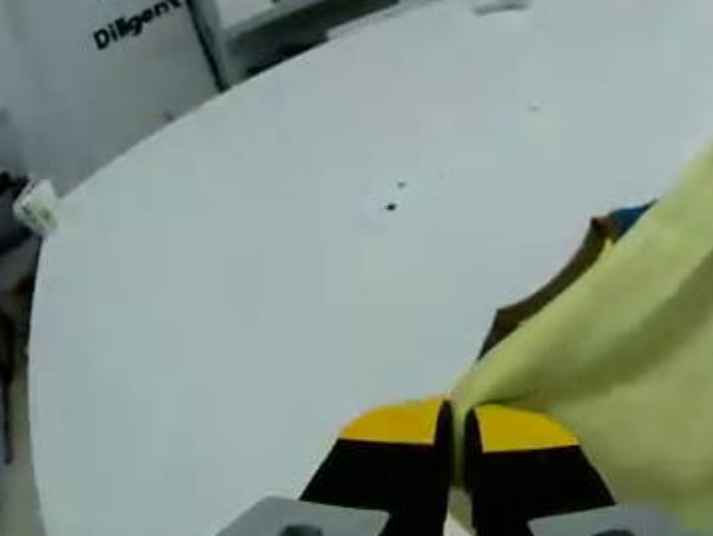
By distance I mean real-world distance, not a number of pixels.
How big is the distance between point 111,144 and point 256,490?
7.878ft

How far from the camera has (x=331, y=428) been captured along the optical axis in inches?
10.89

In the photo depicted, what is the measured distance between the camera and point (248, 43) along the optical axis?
7.058ft

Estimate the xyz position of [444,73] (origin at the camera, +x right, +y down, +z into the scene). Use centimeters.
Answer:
(12.5, -29.6, 59.7)

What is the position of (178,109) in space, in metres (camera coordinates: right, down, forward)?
(-1.078, -0.850, 2.217)

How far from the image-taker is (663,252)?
0.156 metres

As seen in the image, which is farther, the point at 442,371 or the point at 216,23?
the point at 216,23

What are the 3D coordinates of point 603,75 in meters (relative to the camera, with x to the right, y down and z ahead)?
(0.337, -0.268, 0.481)

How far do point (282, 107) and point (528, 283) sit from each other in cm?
51.6

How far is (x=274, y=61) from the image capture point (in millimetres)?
2297

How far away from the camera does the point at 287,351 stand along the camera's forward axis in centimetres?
33.0

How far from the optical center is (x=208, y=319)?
1.248ft

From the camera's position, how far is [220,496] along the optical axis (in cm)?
26.2

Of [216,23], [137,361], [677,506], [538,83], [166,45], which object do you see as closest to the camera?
[677,506]

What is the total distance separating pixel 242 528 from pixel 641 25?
2.987 feet

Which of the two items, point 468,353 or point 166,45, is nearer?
point 468,353

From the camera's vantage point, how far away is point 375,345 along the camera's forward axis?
0.310 metres

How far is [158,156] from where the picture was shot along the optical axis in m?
0.693

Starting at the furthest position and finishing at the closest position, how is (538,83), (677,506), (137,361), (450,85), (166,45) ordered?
(166,45)
(450,85)
(538,83)
(137,361)
(677,506)

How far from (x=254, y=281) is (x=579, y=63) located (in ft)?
1.767

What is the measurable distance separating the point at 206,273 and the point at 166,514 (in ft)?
0.792

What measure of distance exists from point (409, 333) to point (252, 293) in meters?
0.157

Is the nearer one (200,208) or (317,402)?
(317,402)
